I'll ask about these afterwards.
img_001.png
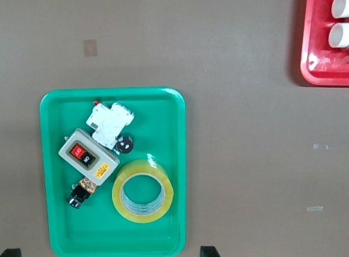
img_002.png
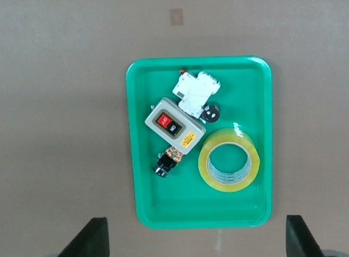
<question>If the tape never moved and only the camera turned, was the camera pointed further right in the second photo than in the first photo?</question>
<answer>no</answer>
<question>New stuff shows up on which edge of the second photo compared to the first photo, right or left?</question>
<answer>left</answer>
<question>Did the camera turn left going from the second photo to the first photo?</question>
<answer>no</answer>
